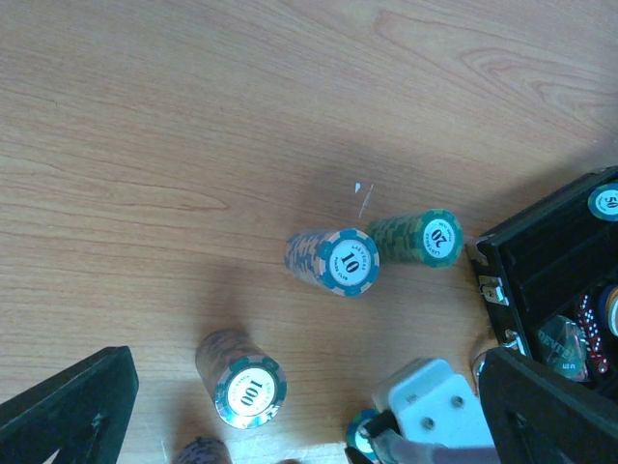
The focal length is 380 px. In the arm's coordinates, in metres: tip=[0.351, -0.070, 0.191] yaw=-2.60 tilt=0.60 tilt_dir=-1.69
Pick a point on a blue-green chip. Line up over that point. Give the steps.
Blue-green chip: pixel (603, 198)
Spot straight below the gripper: (208, 291)
Error right in the picture ≈ 0.394 m
Error up in the picture ≈ 0.078 m
Picture right, in the arm's axes = (cos(yaw), sin(yaw)) = (cos(-2.60), sin(-2.60)) = (-0.857, -0.516)
Picture up, in the arm's axes = (-sin(yaw), cos(yaw)) = (0.516, -0.857)
Move = error right · picture right + error up · picture up = 0.394 · (-0.857, -0.516) + 0.078 · (0.516, -0.857) = (-0.297, -0.270) m
New position = tip + move = (0.351, -0.070) + (-0.297, -0.270) = (0.054, -0.340) m
Distance to move = √((-0.297)² + (-0.270)²) = 0.401 m
Lined up before the move (within 0.02 m)? 0.401 ≥ 0.02, so no
